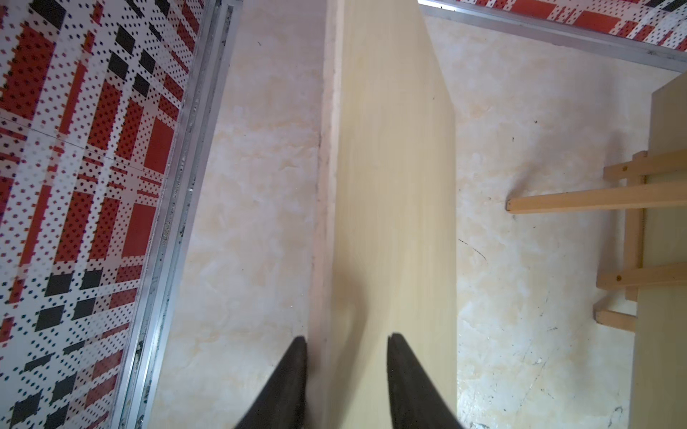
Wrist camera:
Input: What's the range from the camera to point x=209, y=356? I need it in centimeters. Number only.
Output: 30.4
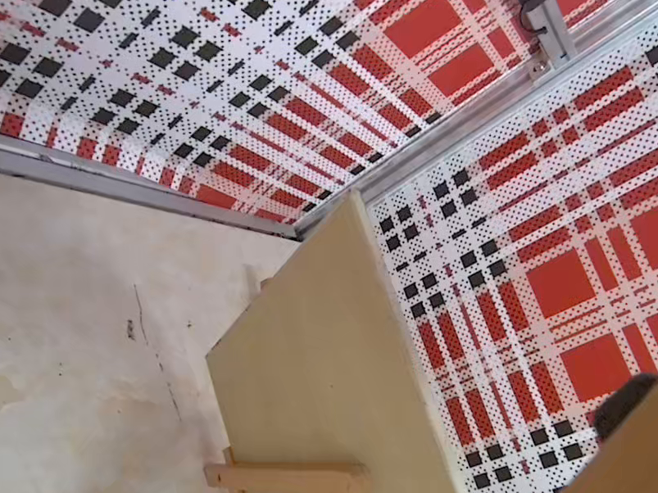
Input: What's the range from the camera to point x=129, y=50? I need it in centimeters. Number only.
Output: 56.3
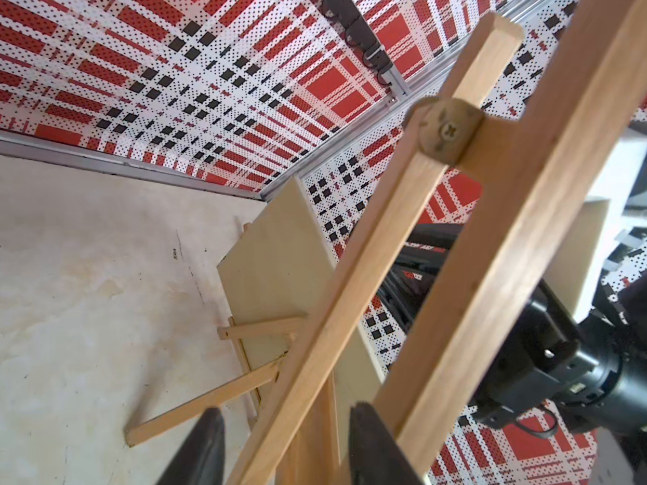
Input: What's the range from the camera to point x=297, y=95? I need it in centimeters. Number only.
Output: 71.6
